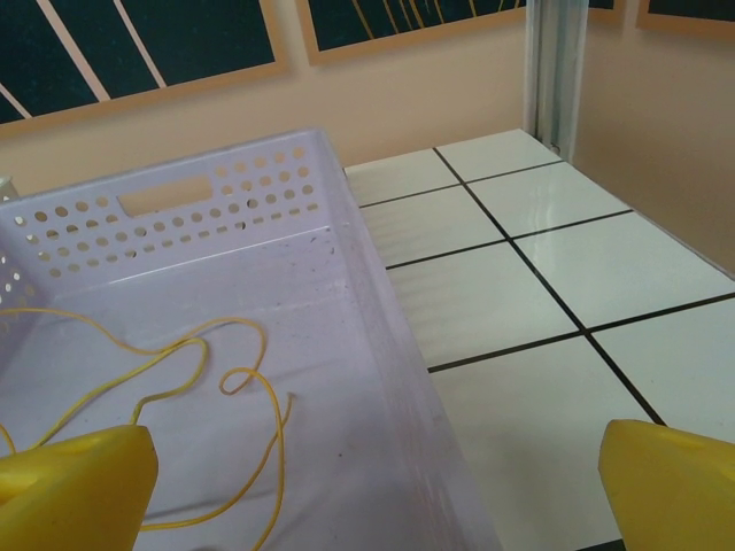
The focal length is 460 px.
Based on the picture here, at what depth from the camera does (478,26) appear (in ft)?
1.453

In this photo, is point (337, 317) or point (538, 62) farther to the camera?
point (538, 62)

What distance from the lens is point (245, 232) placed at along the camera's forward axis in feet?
1.186

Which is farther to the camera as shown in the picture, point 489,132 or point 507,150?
point 489,132

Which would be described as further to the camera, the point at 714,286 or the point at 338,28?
the point at 338,28

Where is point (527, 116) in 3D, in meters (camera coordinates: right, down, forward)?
(0.176, -0.180, 0.496)

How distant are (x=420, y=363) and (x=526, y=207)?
0.848ft

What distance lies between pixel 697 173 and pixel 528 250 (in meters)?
0.147

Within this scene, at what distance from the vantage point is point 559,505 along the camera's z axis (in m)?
0.174

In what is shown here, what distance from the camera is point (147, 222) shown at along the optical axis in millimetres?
345

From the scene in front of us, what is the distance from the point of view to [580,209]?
0.338 meters

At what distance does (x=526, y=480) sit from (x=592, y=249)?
0.174 meters

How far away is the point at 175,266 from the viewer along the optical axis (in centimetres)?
36.2

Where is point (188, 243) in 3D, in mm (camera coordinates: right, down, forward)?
(-141, -29, 358)

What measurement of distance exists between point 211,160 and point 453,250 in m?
0.187

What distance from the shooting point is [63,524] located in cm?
6.8

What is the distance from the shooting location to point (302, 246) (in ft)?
1.169

